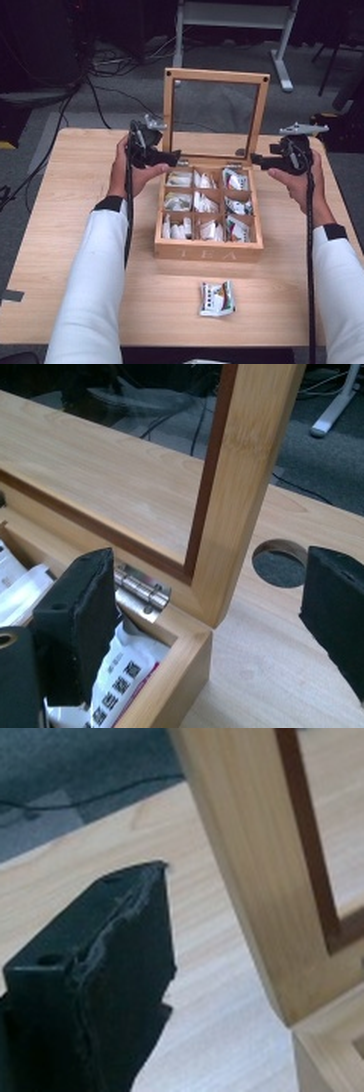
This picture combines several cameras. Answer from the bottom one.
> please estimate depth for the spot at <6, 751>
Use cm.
about 146.9 centimetres
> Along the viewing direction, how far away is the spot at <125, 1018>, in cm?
about 8.5 centimetres
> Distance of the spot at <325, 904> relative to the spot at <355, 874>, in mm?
about 139 millimetres
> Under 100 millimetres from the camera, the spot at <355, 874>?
nope
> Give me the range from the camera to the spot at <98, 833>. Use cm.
about 31.4 centimetres
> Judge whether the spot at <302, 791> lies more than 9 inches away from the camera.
nope
